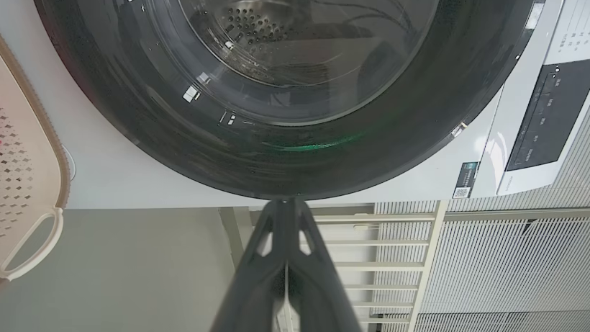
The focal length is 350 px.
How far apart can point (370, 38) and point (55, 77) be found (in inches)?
15.98

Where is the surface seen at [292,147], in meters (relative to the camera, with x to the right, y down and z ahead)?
(-0.004, -0.026, 0.495)

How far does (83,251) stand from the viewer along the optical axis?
0.737 m

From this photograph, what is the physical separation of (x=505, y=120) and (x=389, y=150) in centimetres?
28.0

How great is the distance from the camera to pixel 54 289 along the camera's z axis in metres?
0.652

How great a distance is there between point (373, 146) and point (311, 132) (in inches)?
3.39

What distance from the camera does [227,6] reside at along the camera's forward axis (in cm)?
43.8

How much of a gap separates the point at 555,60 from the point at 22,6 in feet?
2.509

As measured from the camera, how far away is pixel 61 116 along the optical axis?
468 millimetres

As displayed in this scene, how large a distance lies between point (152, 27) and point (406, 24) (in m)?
0.301

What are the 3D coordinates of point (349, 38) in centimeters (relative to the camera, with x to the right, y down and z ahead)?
(6.8, -16.2, 45.2)

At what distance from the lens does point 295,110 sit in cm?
49.0

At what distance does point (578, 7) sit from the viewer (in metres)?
0.530

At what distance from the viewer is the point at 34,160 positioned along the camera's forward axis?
475 mm

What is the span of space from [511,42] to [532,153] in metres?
0.381

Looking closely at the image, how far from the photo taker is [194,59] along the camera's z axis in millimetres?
459

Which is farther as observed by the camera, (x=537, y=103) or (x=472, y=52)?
(x=537, y=103)

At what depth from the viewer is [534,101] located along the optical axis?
0.596 meters

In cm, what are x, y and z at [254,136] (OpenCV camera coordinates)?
(-5.8, -4.1, 49.2)

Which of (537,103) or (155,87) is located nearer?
(155,87)
